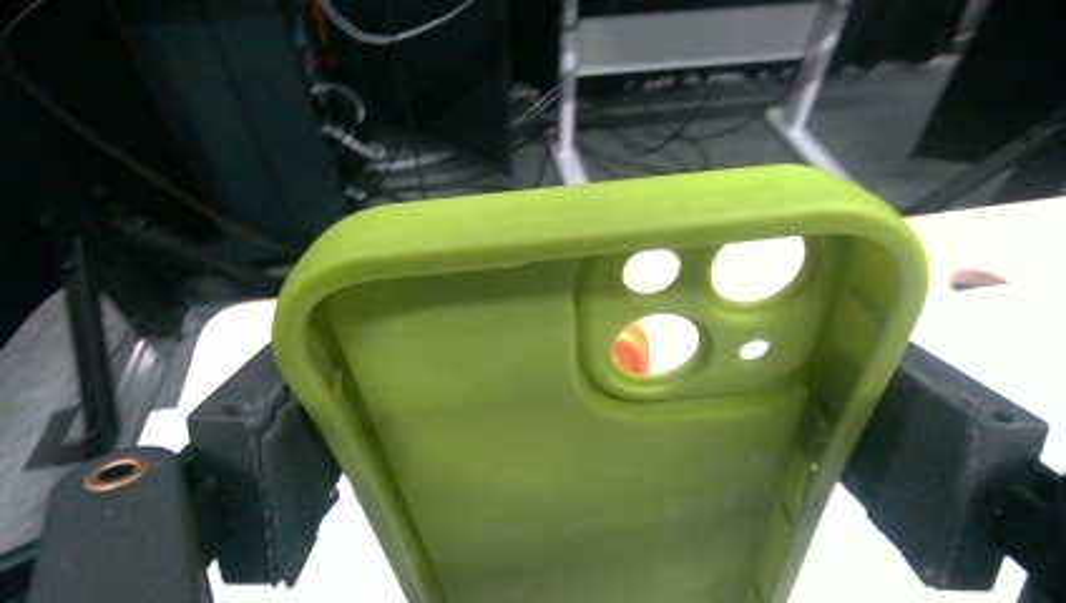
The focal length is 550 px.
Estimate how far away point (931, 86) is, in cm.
192.7
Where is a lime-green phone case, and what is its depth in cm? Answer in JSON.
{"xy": [541, 453], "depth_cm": 8.6}
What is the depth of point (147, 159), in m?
1.103
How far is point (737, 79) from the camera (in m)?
1.986
